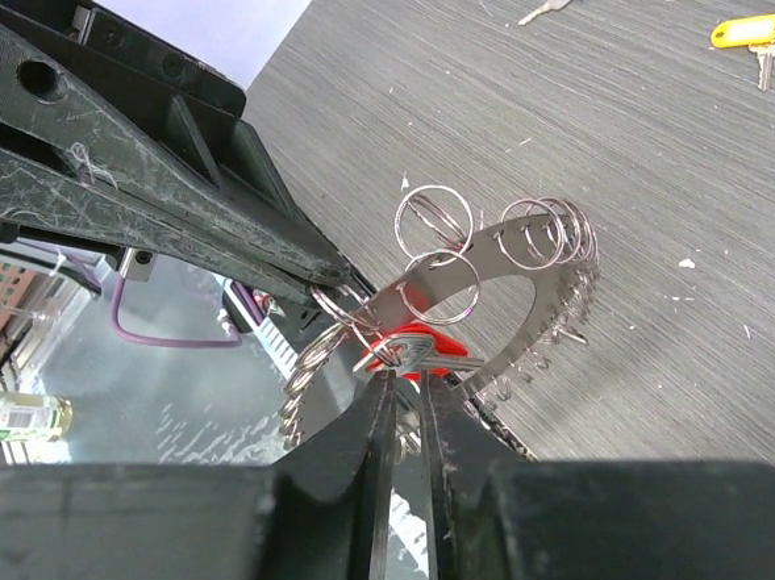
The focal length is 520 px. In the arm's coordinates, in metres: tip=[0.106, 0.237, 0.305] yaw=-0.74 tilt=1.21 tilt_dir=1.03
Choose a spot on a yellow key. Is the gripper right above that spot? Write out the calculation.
Yellow key: at (761, 29)
Going straight down, the gripper lands at: (590, 441)
Error right in the image ~ 0.161 m
Error up in the image ~ 0.306 m
Image right, in the arm's axes = (cos(yaw), sin(yaw)) = (cos(-0.74), sin(-0.74)) = (0.738, -0.674)
Image up, in the arm's axes = (-sin(yaw), cos(yaw)) = (0.674, 0.738)
Move = error right * image right + error up * image up = 0.161 * (0.738, -0.674) + 0.306 * (0.674, 0.738) = (0.325, 0.117) m
New position = tip + move = (0.106, 0.237) + (0.325, 0.117) = (0.431, 0.354) m
Length of the move = sqrt(0.325**2 + 0.117**2) = 0.345 m
Lined up (within 0.02 m)? 0.345 >= 0.02, so no
